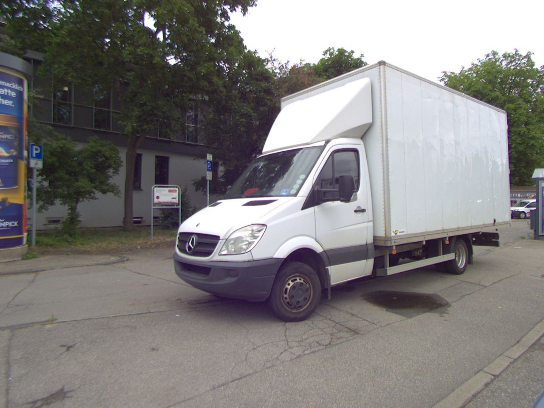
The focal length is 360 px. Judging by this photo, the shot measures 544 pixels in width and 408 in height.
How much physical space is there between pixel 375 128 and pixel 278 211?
2.21 m

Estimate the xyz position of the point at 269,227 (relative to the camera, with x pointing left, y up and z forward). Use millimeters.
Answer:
(23, -254, 4096)

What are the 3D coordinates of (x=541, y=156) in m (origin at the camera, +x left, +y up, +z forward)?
(-26.67, 4.52, 35.32)

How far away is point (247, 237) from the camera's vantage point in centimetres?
408

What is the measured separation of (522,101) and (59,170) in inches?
1557

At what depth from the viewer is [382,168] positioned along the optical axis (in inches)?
208

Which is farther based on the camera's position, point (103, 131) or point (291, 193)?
point (103, 131)

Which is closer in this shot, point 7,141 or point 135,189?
point 7,141

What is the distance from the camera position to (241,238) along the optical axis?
13.5 ft

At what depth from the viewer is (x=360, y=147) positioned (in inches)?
207

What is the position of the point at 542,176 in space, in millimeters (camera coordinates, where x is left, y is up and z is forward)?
(-10358, 1017, 13719)

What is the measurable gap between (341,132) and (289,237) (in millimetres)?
1813

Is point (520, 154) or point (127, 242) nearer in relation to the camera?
point (127, 242)

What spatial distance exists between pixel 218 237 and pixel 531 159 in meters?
43.3

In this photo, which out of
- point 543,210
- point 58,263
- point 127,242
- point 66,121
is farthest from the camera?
point 66,121

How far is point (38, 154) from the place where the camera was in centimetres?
1038

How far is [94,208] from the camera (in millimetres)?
16624

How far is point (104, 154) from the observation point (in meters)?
11.9

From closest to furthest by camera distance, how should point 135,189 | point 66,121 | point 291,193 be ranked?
point 291,193
point 66,121
point 135,189

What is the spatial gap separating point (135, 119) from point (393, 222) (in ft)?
29.8

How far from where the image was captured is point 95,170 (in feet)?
43.2

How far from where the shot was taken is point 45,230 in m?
14.9

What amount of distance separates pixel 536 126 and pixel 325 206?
39.7 meters
